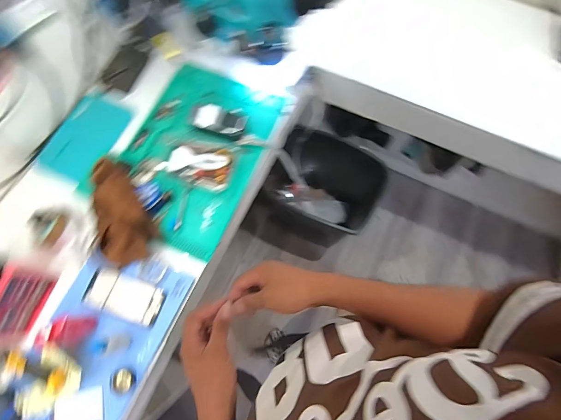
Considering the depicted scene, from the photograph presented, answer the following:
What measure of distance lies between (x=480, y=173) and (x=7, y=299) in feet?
5.105

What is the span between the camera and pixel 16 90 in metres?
0.564

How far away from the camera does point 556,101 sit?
2.749ft

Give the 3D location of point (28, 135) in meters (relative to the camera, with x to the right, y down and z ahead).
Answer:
(-0.553, -0.163, 0.662)

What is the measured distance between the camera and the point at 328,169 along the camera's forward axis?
124.9cm

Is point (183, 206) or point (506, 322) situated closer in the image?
point (506, 322)

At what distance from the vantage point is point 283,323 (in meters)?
1.312

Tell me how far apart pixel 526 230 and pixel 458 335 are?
1364mm

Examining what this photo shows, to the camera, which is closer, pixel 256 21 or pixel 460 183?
pixel 256 21

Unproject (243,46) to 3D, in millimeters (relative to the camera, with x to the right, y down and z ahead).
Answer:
(-82, -362, 670)

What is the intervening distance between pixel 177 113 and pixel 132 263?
368mm

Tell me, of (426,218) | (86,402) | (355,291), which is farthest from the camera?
(426,218)

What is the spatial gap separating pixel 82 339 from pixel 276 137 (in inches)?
23.14

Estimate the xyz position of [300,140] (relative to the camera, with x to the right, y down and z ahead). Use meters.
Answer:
(0.062, -0.215, 0.934)

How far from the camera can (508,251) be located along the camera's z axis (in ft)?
4.744

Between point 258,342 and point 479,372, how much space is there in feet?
3.897

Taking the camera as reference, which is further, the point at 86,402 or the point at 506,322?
the point at 86,402

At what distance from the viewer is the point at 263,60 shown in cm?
68.5

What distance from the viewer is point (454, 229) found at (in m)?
1.510

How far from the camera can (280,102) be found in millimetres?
741

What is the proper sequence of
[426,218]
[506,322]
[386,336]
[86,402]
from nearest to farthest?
[506,322] < [386,336] < [86,402] < [426,218]

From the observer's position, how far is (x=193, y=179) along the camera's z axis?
667 mm

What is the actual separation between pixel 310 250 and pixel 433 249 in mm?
573
